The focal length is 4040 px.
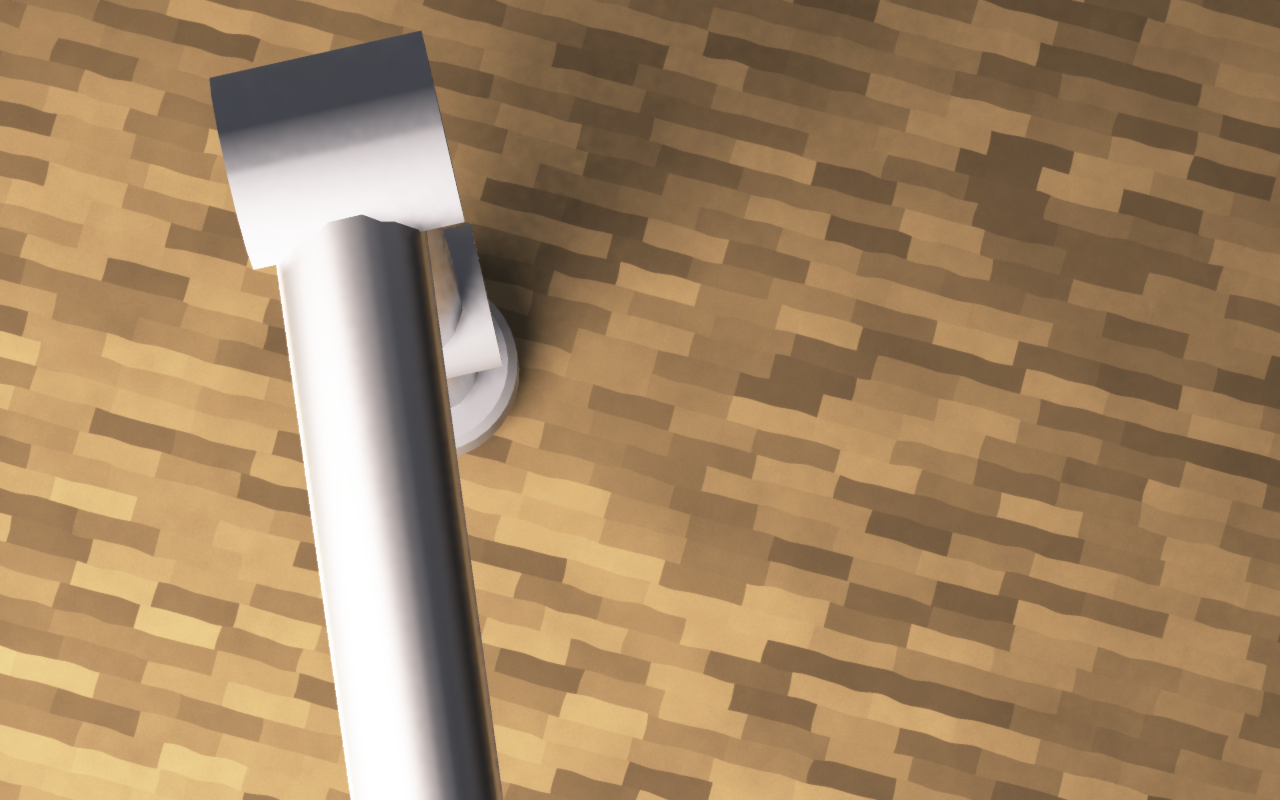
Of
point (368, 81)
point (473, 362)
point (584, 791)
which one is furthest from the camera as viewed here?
point (584, 791)

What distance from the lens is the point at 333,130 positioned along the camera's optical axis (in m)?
1.199

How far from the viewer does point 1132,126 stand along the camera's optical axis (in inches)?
72.26

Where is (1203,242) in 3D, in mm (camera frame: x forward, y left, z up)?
(1828, -255, 71)

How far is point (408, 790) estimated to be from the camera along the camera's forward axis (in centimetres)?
123.1

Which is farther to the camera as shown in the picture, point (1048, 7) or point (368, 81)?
point (1048, 7)

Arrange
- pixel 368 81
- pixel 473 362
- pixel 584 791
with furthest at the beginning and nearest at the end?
1. pixel 584 791
2. pixel 473 362
3. pixel 368 81

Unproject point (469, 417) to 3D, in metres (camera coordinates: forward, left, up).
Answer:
(1.783, 0.075, -0.008)

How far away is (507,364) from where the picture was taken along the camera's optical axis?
5.859 ft

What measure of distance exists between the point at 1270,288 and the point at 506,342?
34.7 centimetres

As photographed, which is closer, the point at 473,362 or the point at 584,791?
the point at 473,362

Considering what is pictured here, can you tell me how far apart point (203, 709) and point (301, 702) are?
44 mm

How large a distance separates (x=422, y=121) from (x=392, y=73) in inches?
0.71

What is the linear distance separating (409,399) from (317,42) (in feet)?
2.128

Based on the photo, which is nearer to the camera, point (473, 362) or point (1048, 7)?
point (473, 362)

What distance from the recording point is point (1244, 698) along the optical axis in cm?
179.9

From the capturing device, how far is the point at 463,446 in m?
1.788

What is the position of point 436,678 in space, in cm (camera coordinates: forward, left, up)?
(122.9, 6.2, -8.5)

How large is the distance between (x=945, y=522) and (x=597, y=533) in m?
0.156

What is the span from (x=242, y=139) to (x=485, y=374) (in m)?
0.592

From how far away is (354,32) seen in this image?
1.843m

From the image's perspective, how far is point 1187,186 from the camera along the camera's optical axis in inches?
72.11

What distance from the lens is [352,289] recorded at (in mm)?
1211
